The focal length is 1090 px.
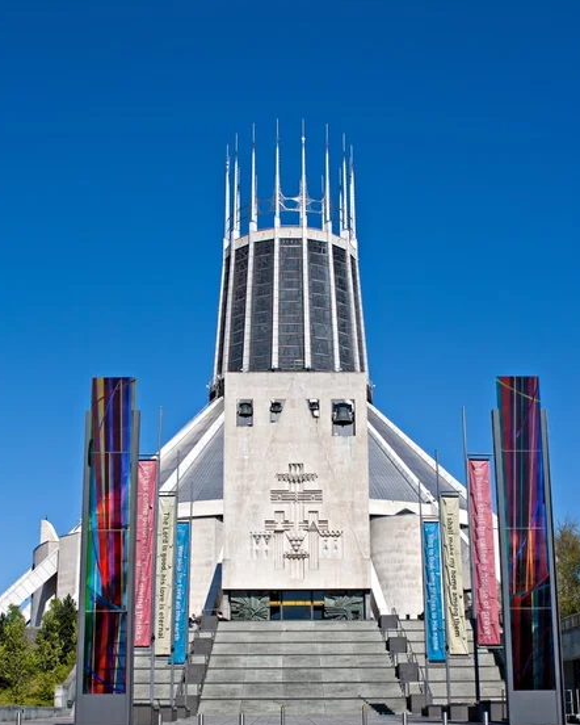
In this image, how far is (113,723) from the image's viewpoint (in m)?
25.7

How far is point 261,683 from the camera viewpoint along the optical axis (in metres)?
37.1

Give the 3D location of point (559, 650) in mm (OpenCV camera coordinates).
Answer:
(6377, 6814, 25672)

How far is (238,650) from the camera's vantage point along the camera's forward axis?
133ft

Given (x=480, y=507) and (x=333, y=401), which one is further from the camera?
(x=333, y=401)

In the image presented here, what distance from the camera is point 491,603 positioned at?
29649 mm

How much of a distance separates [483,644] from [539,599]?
4253mm

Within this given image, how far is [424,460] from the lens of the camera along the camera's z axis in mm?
72389

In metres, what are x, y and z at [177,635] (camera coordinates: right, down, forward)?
(-3.71, 9.00, 35.98)

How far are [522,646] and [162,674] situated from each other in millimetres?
16440

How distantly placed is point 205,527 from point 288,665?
17.0 meters

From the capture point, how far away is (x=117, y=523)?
2662 cm

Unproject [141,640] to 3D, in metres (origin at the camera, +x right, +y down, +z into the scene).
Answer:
(-3.99, 7.43, 29.15)

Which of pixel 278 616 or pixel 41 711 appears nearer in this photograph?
pixel 41 711

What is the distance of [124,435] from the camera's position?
27.3m

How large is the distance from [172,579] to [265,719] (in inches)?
200

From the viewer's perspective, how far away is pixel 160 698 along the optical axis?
36064mm

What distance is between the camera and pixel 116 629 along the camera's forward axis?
1026 inches

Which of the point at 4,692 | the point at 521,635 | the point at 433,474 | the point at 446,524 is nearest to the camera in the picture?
the point at 521,635

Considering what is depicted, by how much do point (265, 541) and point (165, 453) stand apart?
28.8 meters

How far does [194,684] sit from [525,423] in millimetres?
16327

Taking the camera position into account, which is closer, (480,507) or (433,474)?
(480,507)

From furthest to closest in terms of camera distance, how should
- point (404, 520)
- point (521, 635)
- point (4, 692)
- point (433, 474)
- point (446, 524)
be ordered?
point (433, 474) > point (404, 520) > point (4, 692) > point (446, 524) > point (521, 635)
